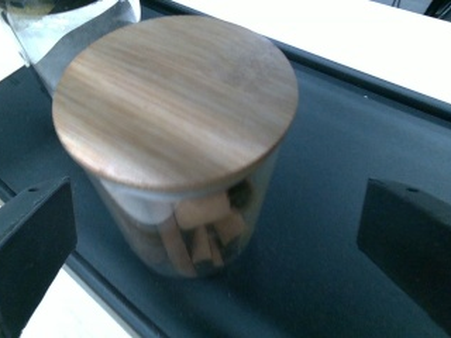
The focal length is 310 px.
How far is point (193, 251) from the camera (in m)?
0.11
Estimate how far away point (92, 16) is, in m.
0.12
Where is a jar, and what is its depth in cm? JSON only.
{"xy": [55, 26], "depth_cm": 11.5}
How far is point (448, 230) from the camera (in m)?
0.07
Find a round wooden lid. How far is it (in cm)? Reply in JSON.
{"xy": [176, 95], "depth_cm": 8.3}
